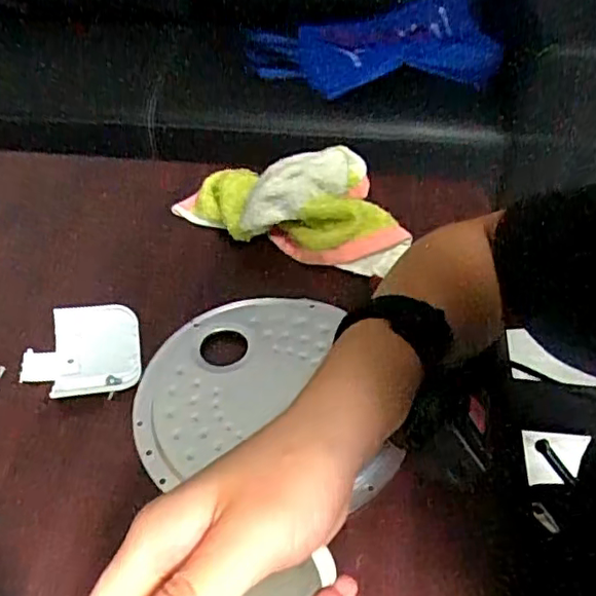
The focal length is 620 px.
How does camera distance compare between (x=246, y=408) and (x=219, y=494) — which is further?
(x=246, y=408)

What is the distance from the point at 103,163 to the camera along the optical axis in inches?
25.57

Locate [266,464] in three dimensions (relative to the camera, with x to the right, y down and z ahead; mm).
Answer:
(-11, 58, 214)

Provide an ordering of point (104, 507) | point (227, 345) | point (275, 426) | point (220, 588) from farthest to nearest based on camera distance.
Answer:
point (227, 345) → point (104, 507) → point (275, 426) → point (220, 588)

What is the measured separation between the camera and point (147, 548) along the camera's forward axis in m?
0.207

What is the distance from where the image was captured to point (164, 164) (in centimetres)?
63.4

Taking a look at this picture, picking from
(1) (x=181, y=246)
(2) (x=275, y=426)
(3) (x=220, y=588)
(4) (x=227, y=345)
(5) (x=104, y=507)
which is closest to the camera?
(3) (x=220, y=588)

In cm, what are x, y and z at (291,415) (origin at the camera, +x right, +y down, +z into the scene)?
(-0.3, 4.7, 24.6)

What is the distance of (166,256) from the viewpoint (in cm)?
60.9

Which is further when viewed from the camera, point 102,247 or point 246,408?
point 102,247

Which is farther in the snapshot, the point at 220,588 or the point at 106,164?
the point at 106,164

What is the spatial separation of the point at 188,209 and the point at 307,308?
174 millimetres

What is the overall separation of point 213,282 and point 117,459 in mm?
247

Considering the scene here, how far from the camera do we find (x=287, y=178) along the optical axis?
495 millimetres

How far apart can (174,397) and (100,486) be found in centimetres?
7.1

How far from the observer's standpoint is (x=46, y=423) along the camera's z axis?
0.407m

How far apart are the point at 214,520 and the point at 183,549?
1.4 centimetres

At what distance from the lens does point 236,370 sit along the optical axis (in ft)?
1.421

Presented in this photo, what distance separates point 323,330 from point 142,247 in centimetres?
23.6

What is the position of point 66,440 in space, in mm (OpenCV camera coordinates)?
(-150, 92, 403)

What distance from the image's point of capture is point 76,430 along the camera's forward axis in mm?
406

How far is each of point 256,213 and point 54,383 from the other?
0.200 meters

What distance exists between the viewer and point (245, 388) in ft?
1.388
